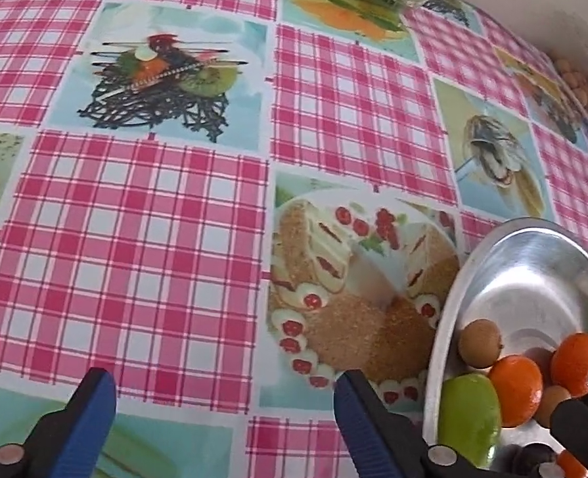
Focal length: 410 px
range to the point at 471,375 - 16 centimeters
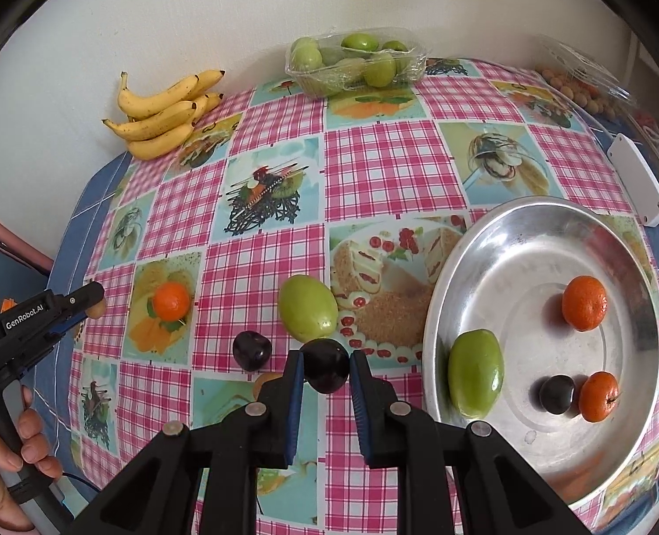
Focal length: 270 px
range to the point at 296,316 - 16 centimeters
